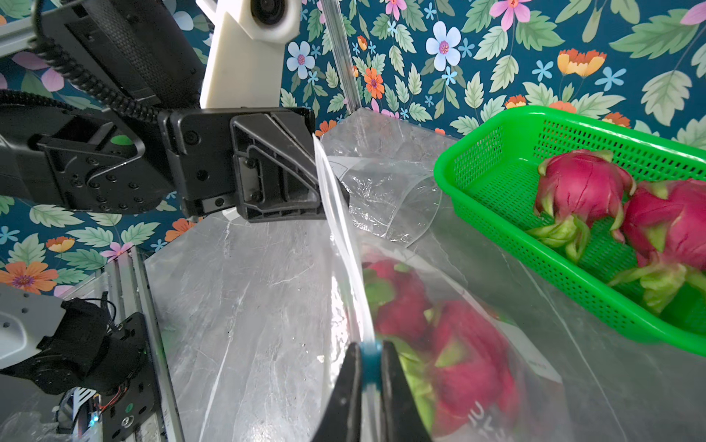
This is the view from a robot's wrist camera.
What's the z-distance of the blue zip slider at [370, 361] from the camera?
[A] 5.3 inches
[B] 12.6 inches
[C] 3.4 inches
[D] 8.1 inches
C
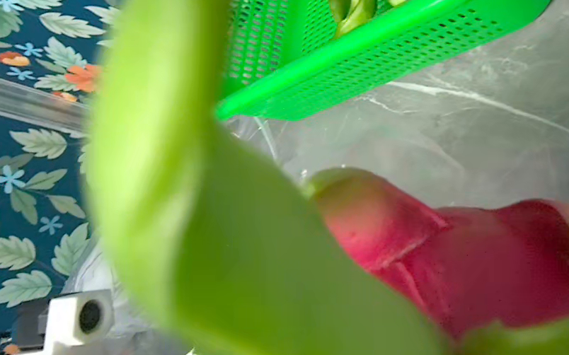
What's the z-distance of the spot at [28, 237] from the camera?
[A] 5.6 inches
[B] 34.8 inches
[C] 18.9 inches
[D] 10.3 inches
B
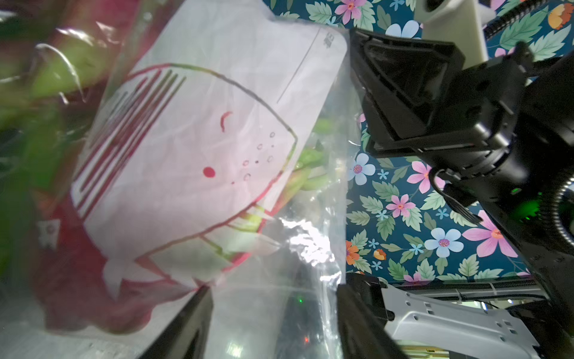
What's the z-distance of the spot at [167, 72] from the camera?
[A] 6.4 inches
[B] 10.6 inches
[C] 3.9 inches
C
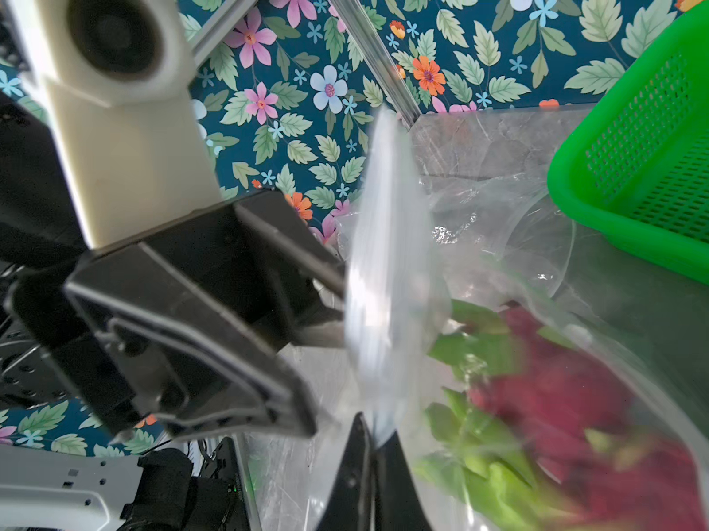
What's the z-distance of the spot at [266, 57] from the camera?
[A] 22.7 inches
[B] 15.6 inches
A
